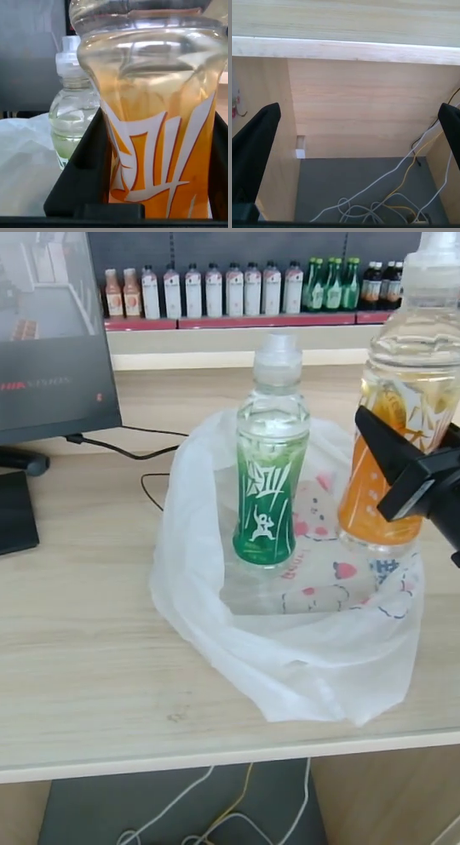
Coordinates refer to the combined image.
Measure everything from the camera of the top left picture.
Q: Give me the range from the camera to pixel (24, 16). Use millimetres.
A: 422
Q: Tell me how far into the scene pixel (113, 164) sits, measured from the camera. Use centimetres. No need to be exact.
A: 9
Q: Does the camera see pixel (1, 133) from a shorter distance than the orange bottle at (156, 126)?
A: no
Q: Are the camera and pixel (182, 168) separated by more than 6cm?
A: yes
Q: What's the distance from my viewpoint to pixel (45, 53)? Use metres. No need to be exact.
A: 0.42
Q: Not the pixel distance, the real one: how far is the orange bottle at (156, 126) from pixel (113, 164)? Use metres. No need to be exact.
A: 0.03
